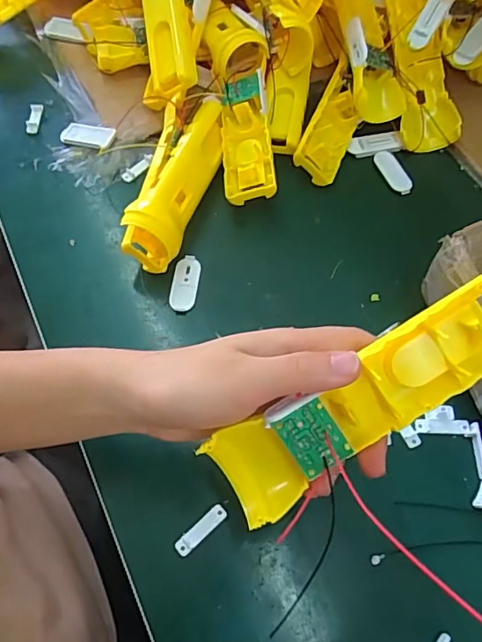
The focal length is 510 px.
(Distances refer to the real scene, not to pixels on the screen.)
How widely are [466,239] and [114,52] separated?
0.375m

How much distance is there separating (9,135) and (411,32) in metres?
0.385

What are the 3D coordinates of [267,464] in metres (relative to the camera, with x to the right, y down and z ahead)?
(0.013, 0.072, 0.256)

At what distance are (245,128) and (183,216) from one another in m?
0.109

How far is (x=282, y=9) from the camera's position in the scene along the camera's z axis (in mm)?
448

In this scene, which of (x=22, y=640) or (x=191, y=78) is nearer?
(x=22, y=640)

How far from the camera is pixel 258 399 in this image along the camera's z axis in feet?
0.757

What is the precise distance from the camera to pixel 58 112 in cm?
49.8

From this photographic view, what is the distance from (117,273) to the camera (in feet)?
1.392

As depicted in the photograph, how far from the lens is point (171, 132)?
0.434 meters

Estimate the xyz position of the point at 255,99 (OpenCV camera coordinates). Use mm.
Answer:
(13, -193, 447)

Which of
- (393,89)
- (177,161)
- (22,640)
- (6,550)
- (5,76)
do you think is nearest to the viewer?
(22,640)

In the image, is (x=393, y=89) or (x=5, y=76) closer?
(x=393, y=89)

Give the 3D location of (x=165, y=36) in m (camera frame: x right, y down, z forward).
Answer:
(-0.068, -0.256, 0.460)

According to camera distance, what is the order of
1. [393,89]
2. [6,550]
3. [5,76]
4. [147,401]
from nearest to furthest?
[147,401] < [6,550] < [393,89] < [5,76]

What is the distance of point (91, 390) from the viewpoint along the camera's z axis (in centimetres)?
26.1

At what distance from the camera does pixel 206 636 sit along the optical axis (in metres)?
0.306

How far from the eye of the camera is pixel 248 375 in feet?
0.751

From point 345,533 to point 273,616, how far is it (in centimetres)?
6.5

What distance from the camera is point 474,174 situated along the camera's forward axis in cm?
46.7

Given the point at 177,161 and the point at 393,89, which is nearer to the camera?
the point at 177,161

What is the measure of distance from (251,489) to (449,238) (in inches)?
8.11

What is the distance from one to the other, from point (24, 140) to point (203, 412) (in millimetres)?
375
